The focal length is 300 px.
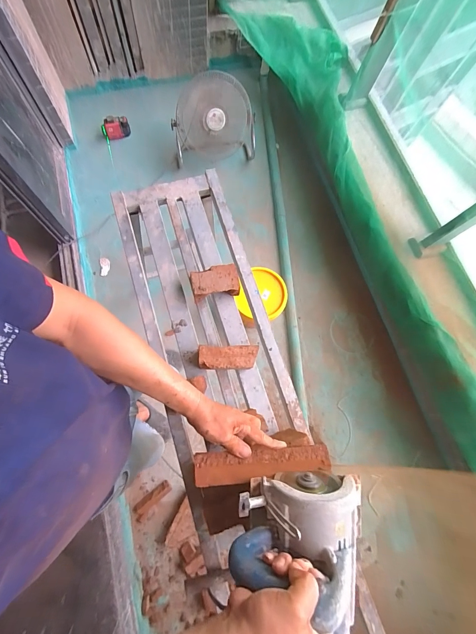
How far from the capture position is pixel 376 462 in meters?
1.503

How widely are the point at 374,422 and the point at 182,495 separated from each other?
3.317 ft

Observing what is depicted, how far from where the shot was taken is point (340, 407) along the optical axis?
1.437 m

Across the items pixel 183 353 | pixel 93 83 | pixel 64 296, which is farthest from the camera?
pixel 93 83

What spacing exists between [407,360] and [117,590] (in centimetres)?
149.9

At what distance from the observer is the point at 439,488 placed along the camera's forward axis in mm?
1343

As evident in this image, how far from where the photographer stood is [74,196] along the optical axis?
153.6 centimetres

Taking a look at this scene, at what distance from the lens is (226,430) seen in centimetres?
46.0

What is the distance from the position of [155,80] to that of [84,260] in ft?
3.731

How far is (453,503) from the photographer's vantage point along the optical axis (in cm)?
130.7

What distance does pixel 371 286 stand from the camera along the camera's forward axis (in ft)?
5.159

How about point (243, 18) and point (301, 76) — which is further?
point (301, 76)

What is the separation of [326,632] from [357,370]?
4.118ft

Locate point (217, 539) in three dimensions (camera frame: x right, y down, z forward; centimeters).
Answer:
(-4.4, 43.5, 59.9)

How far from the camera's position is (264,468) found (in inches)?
18.88

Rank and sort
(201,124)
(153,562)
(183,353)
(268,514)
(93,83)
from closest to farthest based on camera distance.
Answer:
(268,514)
(183,353)
(153,562)
(201,124)
(93,83)

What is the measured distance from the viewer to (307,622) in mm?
309

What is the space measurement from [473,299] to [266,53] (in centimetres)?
171.5

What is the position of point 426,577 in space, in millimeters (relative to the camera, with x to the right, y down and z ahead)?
(752, 1050, 1303)

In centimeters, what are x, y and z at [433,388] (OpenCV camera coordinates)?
(85.5, 30.9, 138.6)

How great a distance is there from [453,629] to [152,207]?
6.060 feet

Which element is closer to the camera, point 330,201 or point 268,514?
point 268,514

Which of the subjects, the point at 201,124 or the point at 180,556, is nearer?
the point at 180,556
